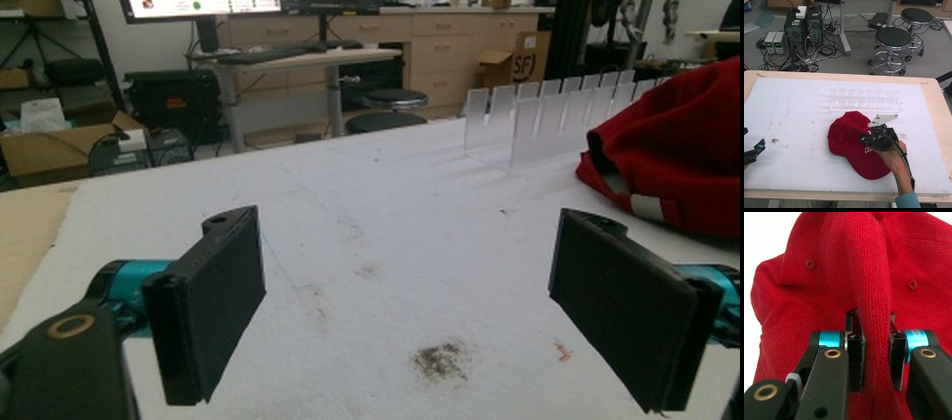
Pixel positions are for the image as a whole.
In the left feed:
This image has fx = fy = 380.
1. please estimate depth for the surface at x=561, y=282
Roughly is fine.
4in.
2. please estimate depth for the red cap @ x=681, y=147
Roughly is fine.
11in.
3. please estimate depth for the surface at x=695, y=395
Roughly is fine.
6in.
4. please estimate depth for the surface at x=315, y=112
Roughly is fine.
87in.
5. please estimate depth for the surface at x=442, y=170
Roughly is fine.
16in.
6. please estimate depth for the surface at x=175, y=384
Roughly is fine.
3in.
